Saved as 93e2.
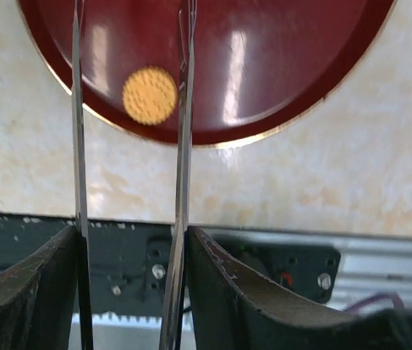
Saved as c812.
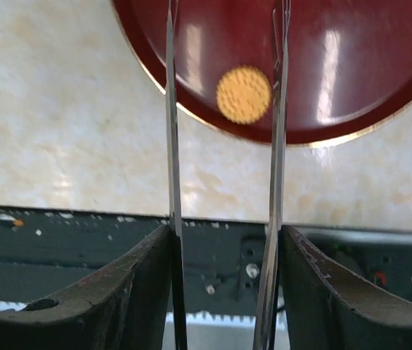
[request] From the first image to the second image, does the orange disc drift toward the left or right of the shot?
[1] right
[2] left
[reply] [1]
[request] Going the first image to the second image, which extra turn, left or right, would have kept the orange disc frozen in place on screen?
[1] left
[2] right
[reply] [2]
